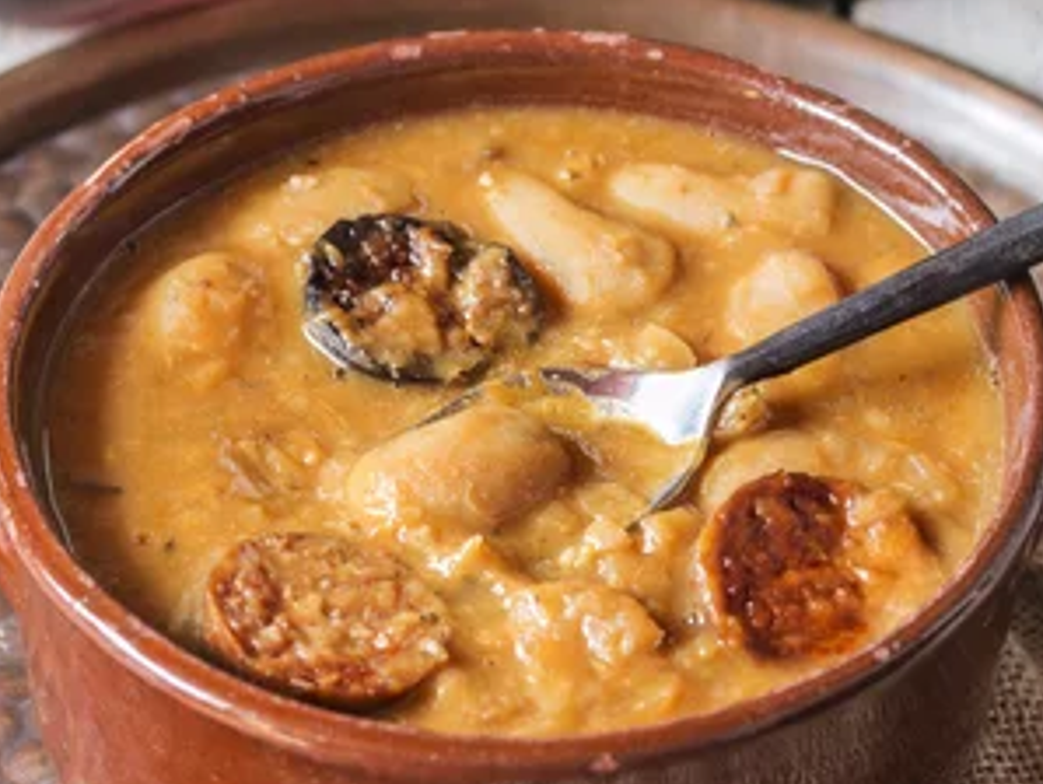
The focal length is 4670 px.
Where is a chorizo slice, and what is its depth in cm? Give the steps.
Location: (323, 617)
Edge pixels: (208, 589), (446, 649)
Apparent size = √((446 − 208)² + (649 − 589)²) = 245 px
Actual size ≈ 3.1 cm
Depth = focal length × actual size ÷ apparent size = 4670 × 3.1 ÷ 245 = 59.1 cm
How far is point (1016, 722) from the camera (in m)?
0.628
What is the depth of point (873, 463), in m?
0.607
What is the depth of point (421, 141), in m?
0.662
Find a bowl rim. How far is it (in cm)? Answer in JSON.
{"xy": [418, 743], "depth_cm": 55.8}
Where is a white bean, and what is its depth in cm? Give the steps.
Location: (463, 470)
Edge pixels: (348, 491), (568, 453)
Apparent size = √((568 − 348)² + (491 − 453)²) = 223 px
Actual size ≈ 2.9 cm
Depth = focal length × actual size ÷ apparent size = 4670 × 2.9 ÷ 223 = 60.7 cm
